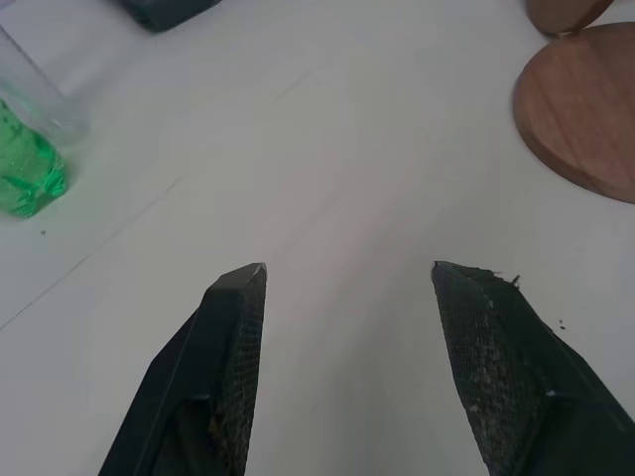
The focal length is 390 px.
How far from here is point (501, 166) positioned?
231mm

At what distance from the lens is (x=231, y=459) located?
0.07 metres

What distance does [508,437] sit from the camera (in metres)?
0.07

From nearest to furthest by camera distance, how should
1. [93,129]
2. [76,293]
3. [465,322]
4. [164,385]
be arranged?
[164,385] < [465,322] < [76,293] < [93,129]

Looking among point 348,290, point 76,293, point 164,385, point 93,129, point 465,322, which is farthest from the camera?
point 93,129

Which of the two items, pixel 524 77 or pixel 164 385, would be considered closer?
pixel 164 385

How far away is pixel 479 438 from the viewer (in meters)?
0.08

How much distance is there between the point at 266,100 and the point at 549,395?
0.28 meters

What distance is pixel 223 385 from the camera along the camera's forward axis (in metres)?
0.06

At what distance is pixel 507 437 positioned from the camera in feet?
0.22

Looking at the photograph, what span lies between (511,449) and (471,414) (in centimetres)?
1.7

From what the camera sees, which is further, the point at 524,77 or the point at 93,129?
the point at 93,129

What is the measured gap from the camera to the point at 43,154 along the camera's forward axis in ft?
0.84

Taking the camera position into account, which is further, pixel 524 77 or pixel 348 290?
pixel 524 77

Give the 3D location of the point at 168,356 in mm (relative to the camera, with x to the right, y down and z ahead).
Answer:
(-25, 20, 66)

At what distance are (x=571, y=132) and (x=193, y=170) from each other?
0.776 feet

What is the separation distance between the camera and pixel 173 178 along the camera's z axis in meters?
0.27

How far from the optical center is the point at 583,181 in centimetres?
21.1

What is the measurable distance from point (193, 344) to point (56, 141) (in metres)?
0.31

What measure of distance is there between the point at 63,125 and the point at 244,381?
313 millimetres

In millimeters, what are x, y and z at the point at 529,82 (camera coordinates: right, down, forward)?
(135, -100, 246)

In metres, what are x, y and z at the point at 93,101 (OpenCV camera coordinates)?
(-0.192, -0.119, 0.331)
